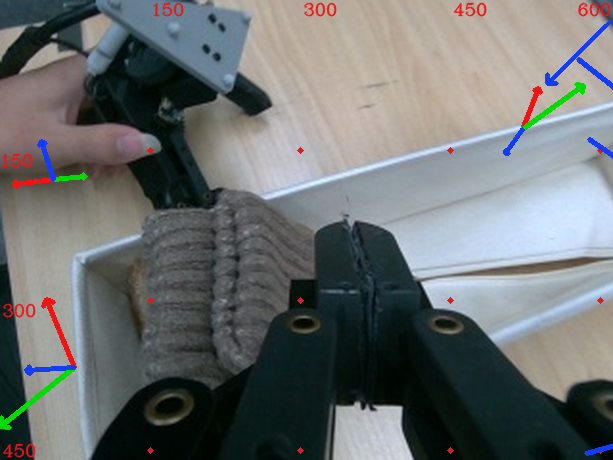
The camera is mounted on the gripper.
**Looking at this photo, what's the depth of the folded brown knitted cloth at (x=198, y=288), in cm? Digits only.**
17.4

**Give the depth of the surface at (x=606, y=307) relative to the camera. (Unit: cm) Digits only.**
31.4

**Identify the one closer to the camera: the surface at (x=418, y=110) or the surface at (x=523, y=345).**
surface at (x=523, y=345)

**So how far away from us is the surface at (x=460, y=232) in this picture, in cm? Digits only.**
31.1

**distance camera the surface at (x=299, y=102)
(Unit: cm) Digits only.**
36.6

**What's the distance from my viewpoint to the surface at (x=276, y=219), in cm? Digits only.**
19.7

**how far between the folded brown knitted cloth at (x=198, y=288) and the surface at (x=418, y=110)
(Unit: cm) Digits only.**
27.6

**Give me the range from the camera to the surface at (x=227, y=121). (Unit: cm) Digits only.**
35.4

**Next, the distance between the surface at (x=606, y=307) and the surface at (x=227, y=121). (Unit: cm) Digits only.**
33.7

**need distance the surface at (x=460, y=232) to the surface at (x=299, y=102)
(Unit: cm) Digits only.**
17.6

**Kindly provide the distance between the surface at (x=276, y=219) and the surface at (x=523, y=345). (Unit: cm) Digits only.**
21.8

